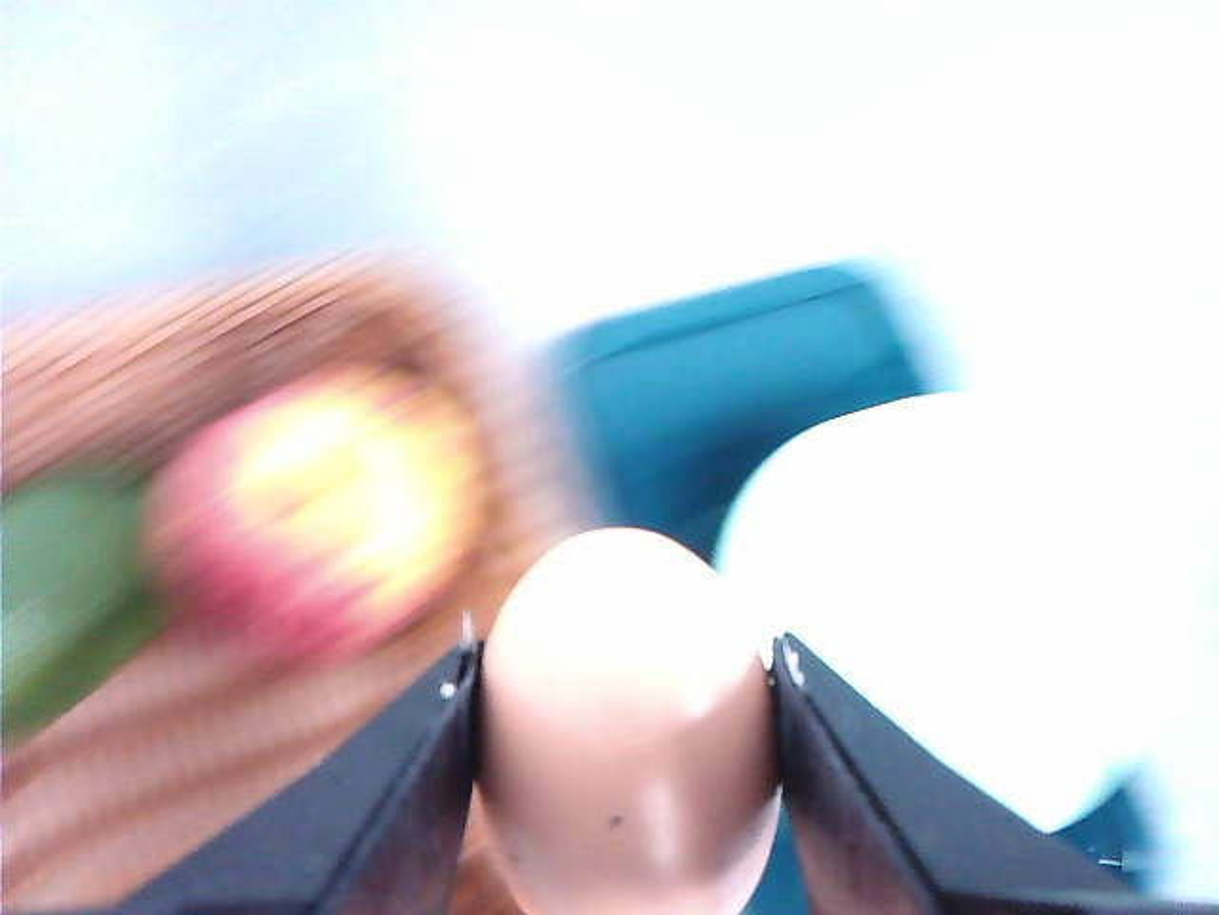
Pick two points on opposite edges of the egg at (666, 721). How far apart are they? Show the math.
Physical size ≈ 3.8 cm
Edges: (482, 721), (772, 721)
Size in pixels = 772 − 482 = 290 px
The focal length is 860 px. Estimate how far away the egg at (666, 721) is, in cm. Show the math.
Depth = focal length × physical size / size in pixels = 860 × 3.8 / 290 = 11.3 cm
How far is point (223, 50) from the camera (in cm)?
34.8
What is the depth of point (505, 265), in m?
0.347
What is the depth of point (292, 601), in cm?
21.4
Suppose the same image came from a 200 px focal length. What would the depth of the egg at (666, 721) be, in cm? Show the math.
Depth = focal length × physical size / size in pixels = 200 × 3.8 / 290 = 2.6 cm
